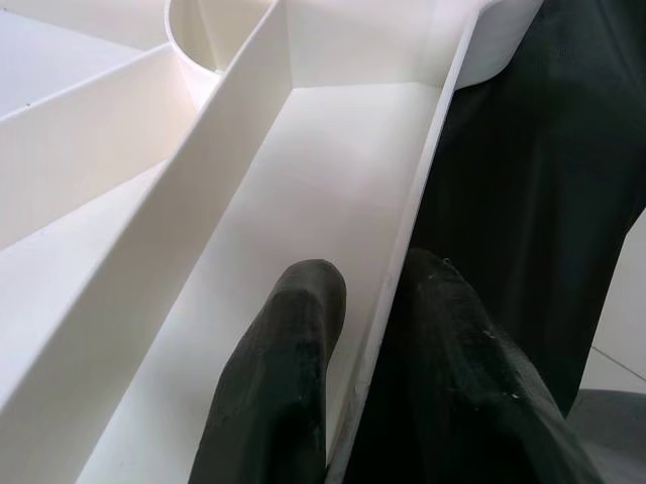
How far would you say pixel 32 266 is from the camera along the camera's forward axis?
5.58 inches

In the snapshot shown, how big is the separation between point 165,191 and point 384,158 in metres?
0.084

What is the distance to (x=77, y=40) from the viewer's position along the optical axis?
20.3 cm

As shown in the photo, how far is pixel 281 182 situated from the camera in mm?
155

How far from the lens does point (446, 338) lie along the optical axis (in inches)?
2.54

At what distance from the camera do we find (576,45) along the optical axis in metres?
0.182

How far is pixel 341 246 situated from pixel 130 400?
0.077 m

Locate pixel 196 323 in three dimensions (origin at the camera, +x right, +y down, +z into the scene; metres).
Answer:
(-0.040, 0.025, 0.125)

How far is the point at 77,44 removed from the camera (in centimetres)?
20.2

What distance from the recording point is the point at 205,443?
58 mm

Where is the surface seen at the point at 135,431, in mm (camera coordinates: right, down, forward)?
(-51, 51, 110)

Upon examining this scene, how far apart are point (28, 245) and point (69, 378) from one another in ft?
0.257

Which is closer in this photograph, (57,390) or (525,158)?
(57,390)

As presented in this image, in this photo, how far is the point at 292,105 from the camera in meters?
0.176

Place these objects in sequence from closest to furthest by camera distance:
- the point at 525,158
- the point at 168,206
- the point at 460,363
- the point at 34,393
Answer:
the point at 460,363, the point at 34,393, the point at 168,206, the point at 525,158

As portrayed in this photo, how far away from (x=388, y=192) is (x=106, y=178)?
0.340 ft

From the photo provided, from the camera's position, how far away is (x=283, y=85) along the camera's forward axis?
172 mm

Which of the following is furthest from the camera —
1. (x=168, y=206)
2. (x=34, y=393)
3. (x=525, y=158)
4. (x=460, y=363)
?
(x=525, y=158)

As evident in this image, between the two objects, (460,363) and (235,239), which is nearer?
(460,363)

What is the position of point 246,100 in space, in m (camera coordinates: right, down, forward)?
(-0.028, -0.050, 0.146)

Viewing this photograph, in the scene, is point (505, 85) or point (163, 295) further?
point (505, 85)

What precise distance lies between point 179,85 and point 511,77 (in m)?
0.135

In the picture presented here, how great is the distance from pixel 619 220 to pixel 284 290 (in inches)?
4.84
